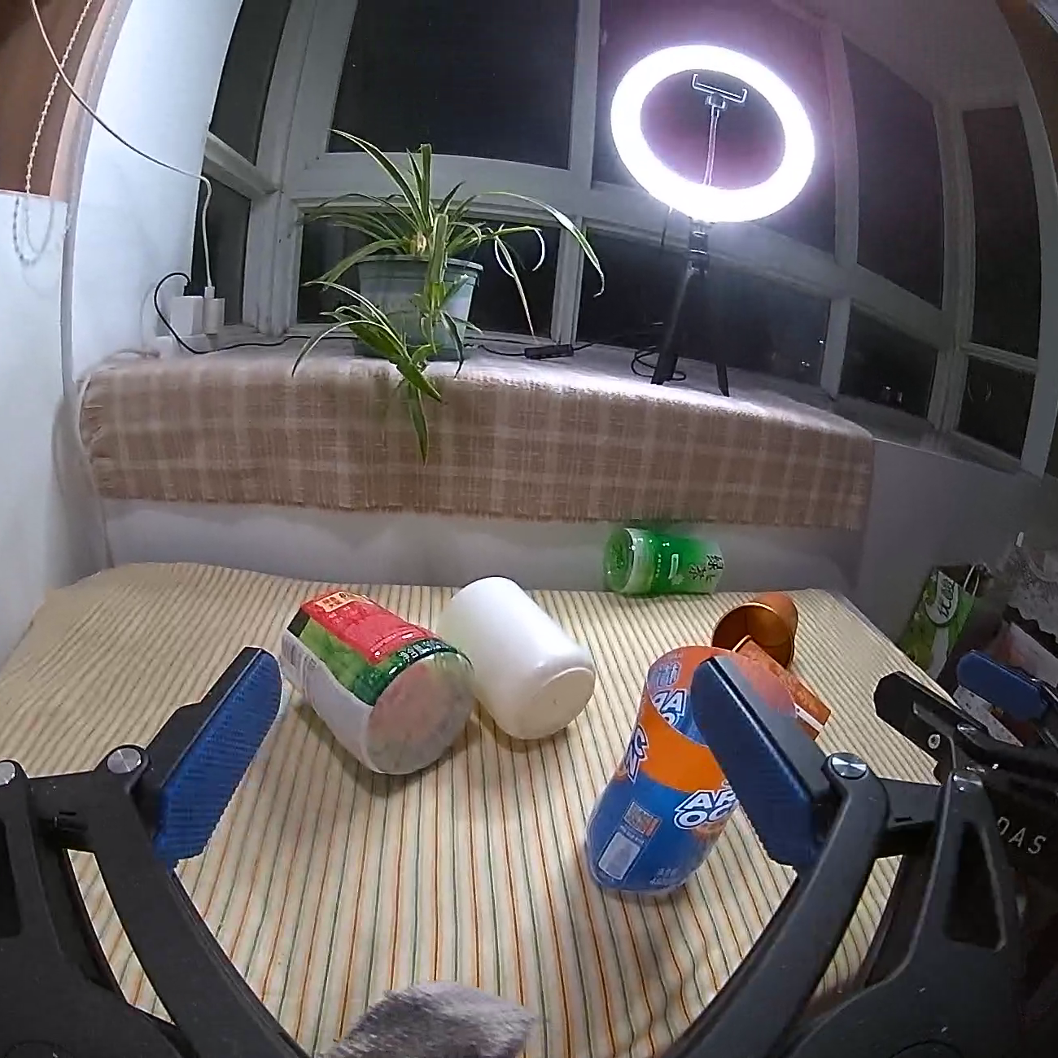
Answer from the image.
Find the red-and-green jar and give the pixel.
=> (378, 692)
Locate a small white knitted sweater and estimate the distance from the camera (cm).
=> No small white knitted sweater in this image.
